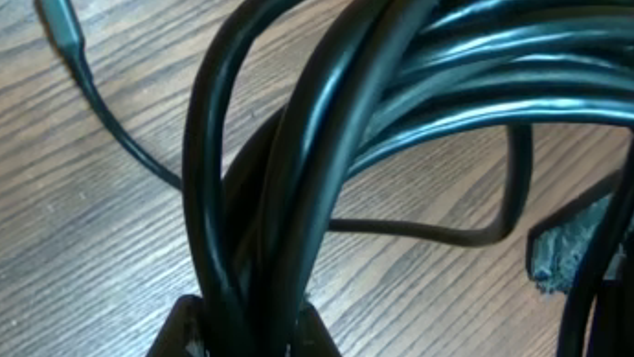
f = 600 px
pixel column 6, row 221 z distance from camera ... 8.7 inches
pixel column 419, row 321/pixel column 464, row 39 farther from lens ... pixel column 419, row 321
pixel column 419, row 321 → pixel column 239, row 276 length ... 10.0 inches
closer to viewer pixel column 269, row 45 vs pixel column 287, row 299 ... pixel column 287, row 299
pixel column 533, row 212 z-depth ... 13.7 inches
viewer distance to pixel column 239, row 276 ... 3.4 inches
